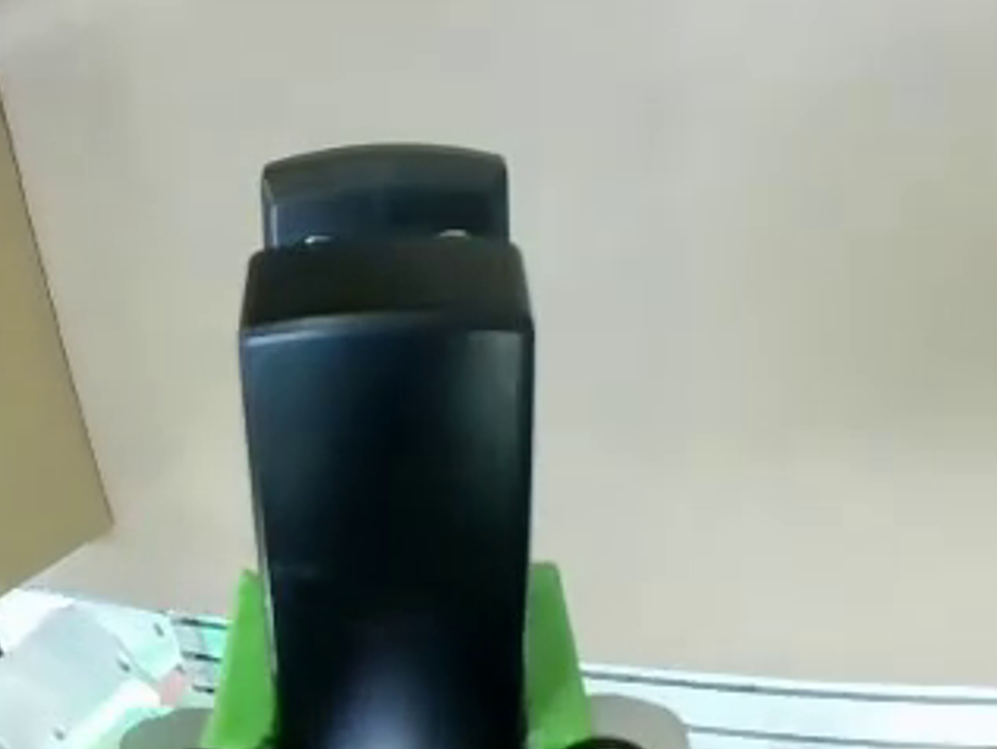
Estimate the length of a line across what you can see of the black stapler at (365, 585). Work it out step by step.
True span ~ 2.5 cm
Endpoints: (268, 585), (526, 585)
Span in pixels = 526 - 268 = 258 px
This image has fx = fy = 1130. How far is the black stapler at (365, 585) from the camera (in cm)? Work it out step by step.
Distance from the camera = focal length * true span / span in pixels = 1130 * 2.5 / 258 = 10.9 cm
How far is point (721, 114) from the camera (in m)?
0.333
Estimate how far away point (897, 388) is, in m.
0.327
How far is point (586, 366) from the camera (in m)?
0.389
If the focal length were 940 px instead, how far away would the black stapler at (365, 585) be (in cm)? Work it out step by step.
Distance from the camera = focal length * true span / span in pixels = 940 * 2.5 / 258 = 9.1 cm
